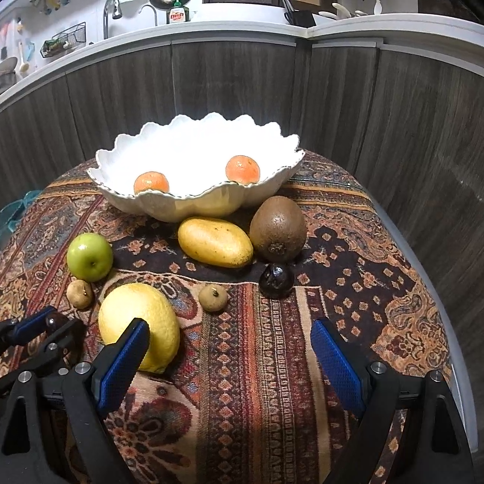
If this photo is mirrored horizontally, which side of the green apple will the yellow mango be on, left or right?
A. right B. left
B.
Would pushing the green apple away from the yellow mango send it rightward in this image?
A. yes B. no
B.
